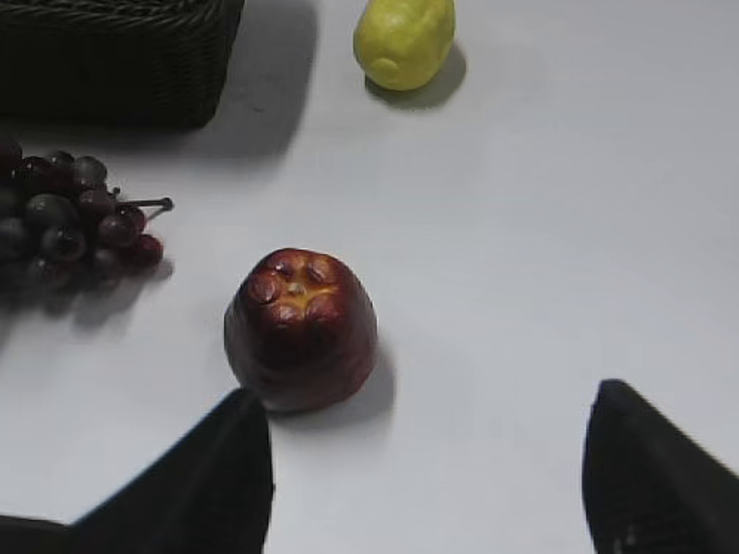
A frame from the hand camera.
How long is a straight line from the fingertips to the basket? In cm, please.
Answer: About 39.7 cm straight-line.
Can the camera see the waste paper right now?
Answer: Nope
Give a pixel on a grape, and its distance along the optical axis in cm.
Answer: (52, 219), 38.3 cm
